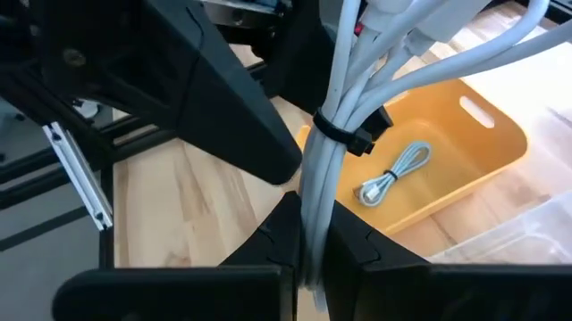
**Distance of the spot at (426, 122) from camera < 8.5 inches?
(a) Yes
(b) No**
b

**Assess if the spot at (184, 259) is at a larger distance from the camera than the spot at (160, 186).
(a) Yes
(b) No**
b

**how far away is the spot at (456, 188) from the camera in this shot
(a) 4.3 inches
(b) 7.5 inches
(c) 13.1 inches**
c

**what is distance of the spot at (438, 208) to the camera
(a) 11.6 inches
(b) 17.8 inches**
a

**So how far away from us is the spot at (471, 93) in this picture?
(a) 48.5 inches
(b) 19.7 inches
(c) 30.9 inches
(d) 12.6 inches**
d

